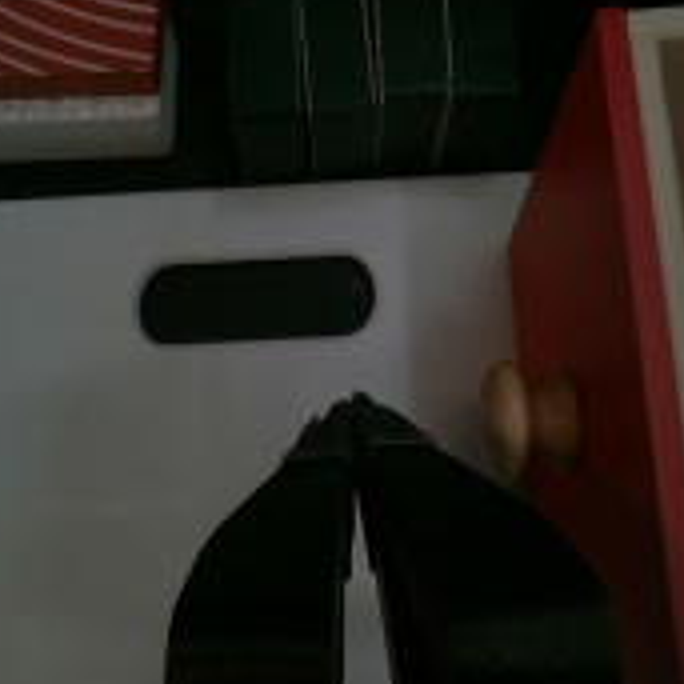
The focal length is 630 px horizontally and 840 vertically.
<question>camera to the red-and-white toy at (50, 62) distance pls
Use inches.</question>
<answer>Approx. 8.6 in.</answer>
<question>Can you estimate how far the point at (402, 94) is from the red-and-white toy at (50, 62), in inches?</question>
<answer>Approx. 4.9 in.</answer>
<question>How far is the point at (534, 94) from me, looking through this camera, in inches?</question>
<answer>Approx. 9.7 in.</answer>
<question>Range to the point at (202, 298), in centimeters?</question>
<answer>Approx. 22.2 cm.</answer>
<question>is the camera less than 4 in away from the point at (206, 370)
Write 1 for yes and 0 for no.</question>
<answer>0</answer>
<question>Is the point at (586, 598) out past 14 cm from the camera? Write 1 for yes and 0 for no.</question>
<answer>0</answer>
